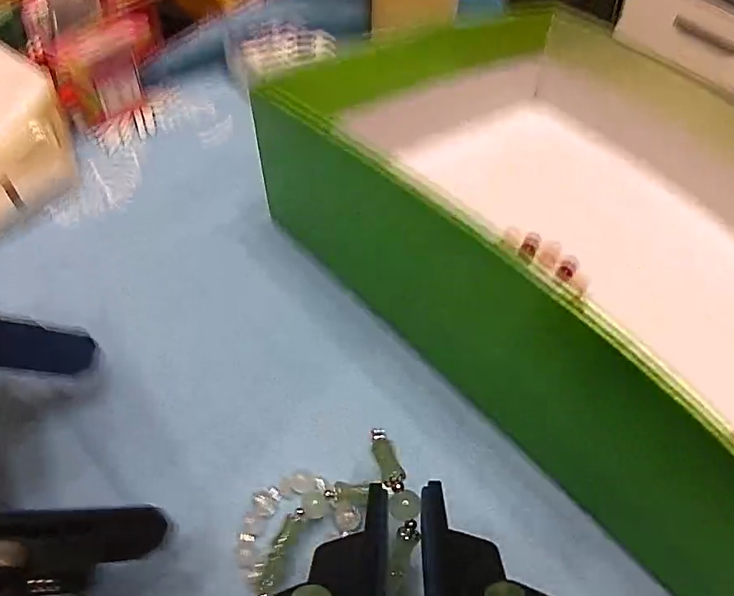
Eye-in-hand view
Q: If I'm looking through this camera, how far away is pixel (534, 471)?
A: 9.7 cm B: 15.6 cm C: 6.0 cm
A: B: 15.6 cm
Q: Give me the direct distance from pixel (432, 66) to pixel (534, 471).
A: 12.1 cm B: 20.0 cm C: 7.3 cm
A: B: 20.0 cm
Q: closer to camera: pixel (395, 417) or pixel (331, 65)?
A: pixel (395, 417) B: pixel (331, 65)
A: A: pixel (395, 417)
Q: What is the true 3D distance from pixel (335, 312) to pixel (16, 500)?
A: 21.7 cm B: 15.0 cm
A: B: 15.0 cm
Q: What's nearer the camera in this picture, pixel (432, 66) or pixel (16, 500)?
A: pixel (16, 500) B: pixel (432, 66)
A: A: pixel (16, 500)
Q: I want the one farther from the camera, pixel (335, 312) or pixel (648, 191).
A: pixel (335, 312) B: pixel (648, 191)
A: B: pixel (648, 191)
